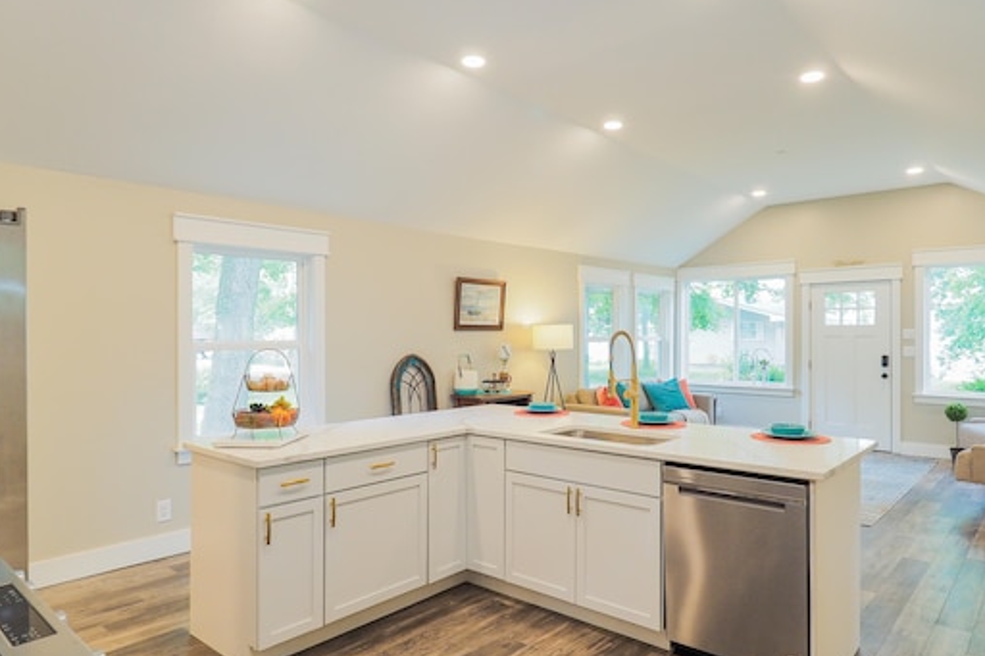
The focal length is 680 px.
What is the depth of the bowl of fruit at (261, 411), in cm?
281.4
